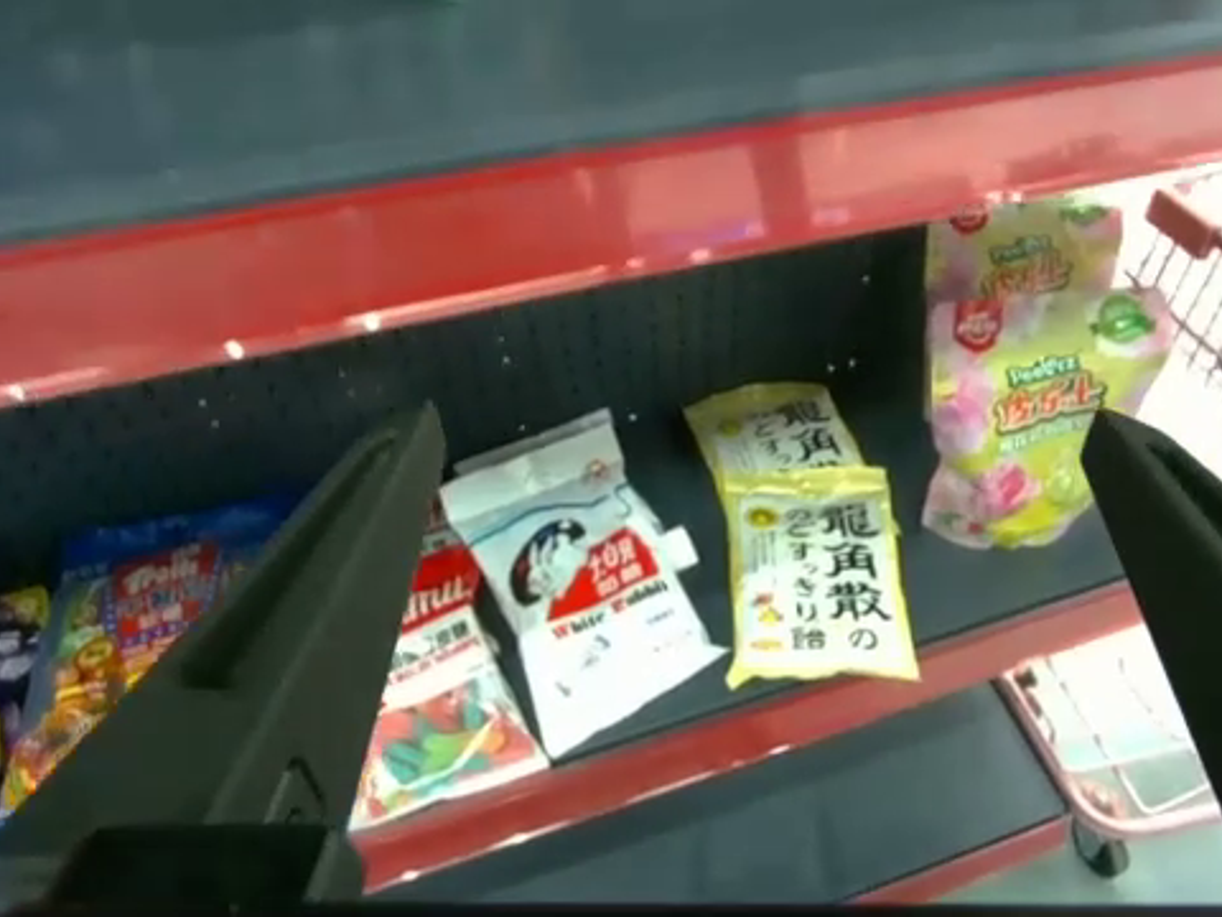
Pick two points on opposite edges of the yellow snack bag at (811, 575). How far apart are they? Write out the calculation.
Real size ≈ 12.1 cm
Edges: (732, 579), (897, 572)
Size in the image = √((897 − 732)² + (579 − 572)²) = 165 px
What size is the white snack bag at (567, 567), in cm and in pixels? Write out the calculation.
Real size ≈ 20.9 cm
Edges: (513, 459), (638, 709)
Size in the image = √((638 − 513)² + (709 − 459)²) = 280 px
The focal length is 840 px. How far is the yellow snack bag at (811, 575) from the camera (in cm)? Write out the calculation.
Distance = focal length × real size ÷ size in the image = 840 × 12.1 ÷ 165 = 61.6 cm
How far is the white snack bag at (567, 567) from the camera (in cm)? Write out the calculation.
Distance = focal length × real size ÷ size in the image = 840 × 20.9 ÷ 280 = 62.7 cm
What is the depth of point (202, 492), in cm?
64.0
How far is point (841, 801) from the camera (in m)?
0.910
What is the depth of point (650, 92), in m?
0.262
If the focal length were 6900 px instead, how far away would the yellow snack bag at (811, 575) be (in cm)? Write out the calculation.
Distance = focal length × real size ÷ size in the image = 6900 × 12.1 ÷ 165 = 506.0 cm
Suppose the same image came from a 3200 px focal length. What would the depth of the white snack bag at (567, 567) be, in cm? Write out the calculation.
Distance = focal length × real size ÷ size in the image = 3200 × 20.9 ÷ 280 = 238.9 cm
